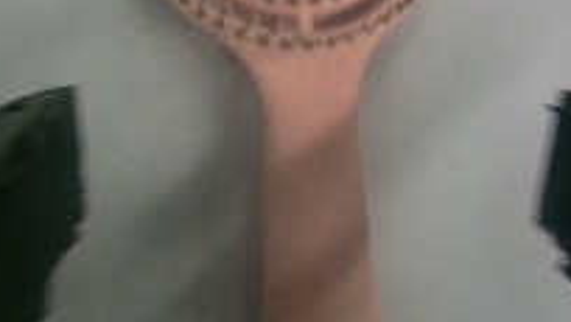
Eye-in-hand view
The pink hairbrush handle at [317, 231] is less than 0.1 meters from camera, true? no
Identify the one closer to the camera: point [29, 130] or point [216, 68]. Should be point [29, 130].
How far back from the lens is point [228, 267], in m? Estimated at 0.150 meters.
